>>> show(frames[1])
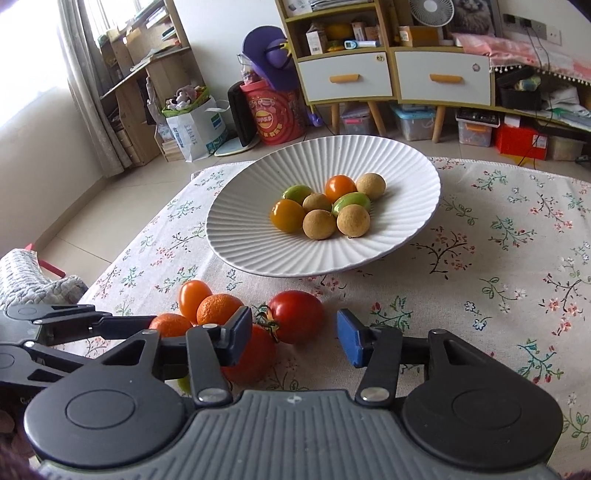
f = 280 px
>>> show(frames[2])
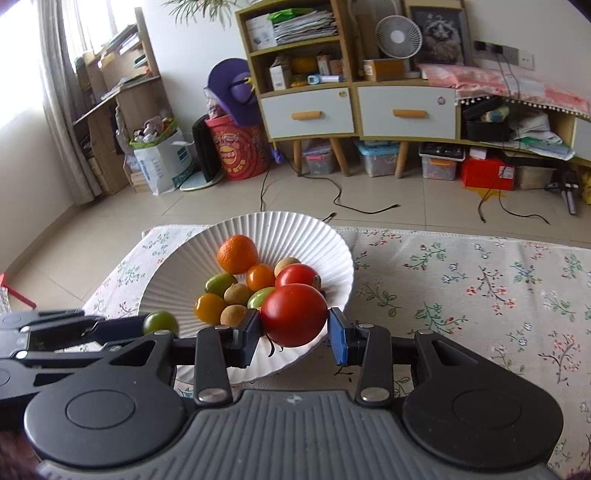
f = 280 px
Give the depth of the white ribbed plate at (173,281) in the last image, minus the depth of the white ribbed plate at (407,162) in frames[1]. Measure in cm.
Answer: 4.0 centimetres
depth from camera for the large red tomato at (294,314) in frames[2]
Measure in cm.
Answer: 13.4 centimetres
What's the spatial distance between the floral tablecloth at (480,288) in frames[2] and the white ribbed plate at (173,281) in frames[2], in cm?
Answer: 31.4 centimetres
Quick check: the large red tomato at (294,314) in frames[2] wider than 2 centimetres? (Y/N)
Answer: Y
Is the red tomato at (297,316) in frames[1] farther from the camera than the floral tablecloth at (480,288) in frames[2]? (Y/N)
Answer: N
